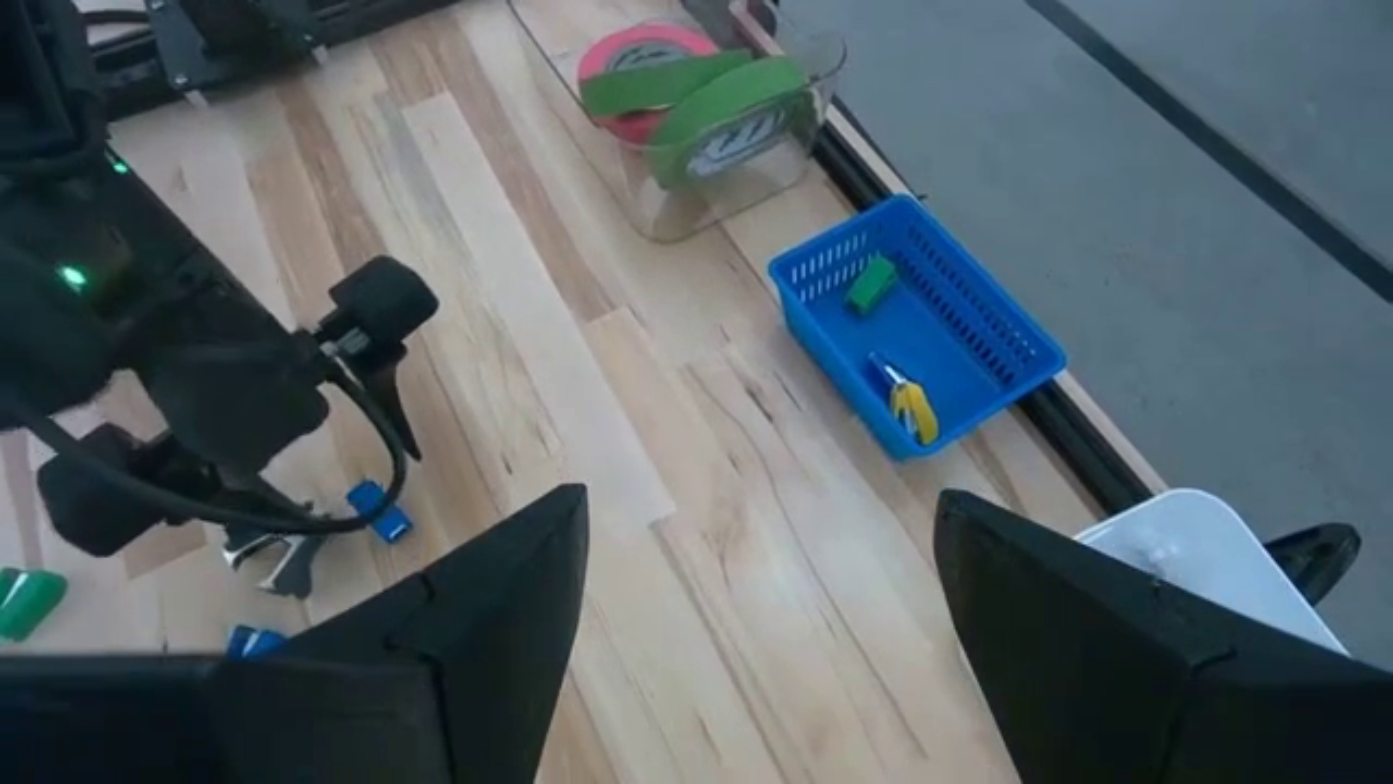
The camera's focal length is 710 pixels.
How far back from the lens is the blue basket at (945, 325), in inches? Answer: 18.8
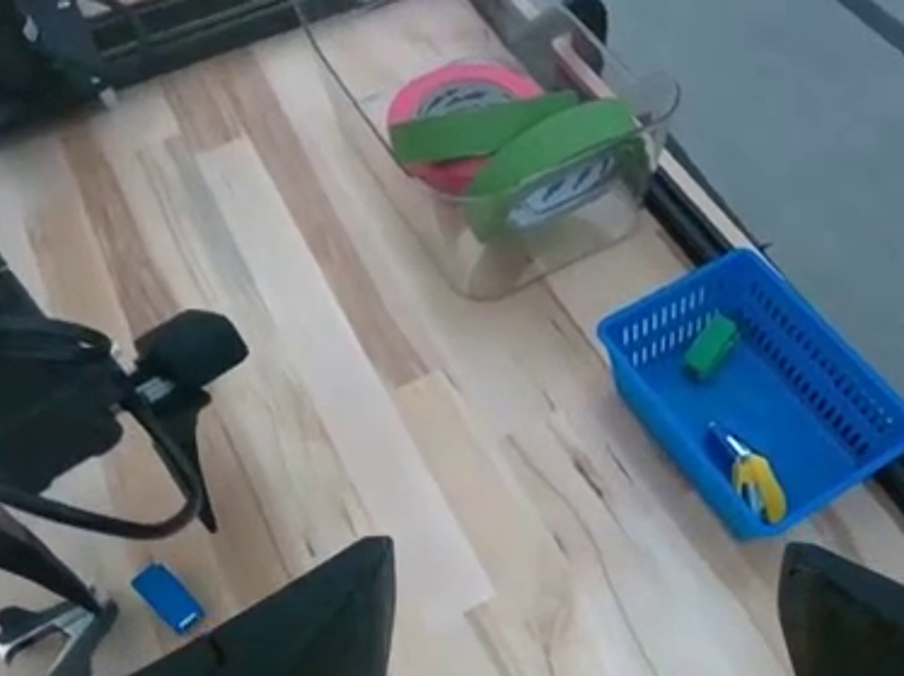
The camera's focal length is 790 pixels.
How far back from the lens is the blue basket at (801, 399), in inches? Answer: 18.9
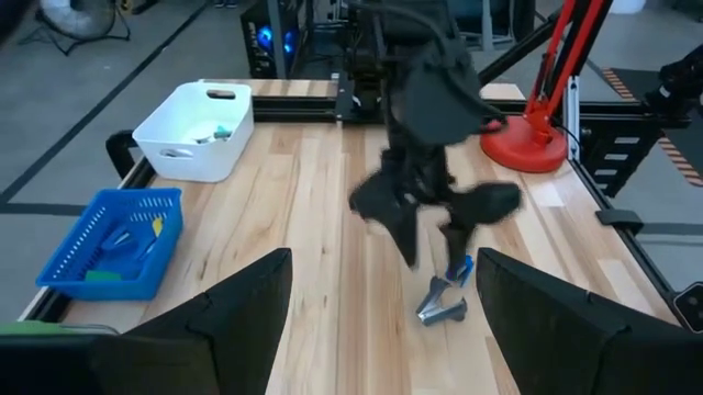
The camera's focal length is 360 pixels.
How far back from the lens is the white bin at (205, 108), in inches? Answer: 26.8
